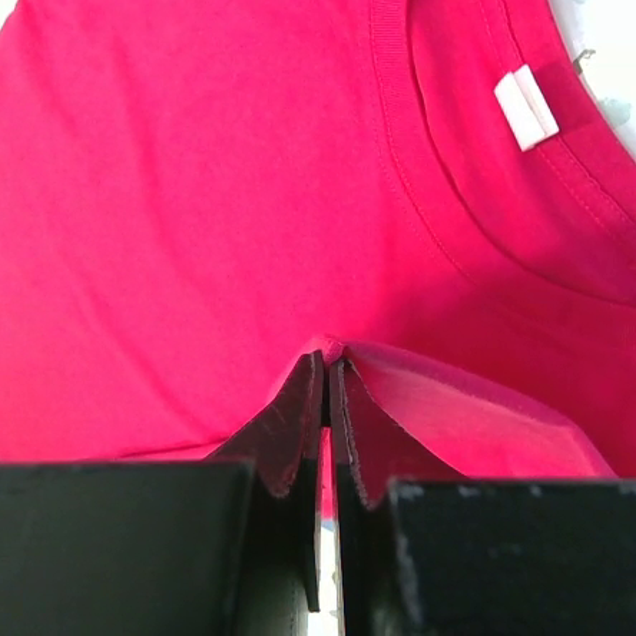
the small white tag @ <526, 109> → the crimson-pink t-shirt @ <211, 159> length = 166 mm
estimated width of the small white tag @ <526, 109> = 15 mm
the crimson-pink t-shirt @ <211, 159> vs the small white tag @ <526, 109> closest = the small white tag
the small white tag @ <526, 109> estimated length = 26 mm
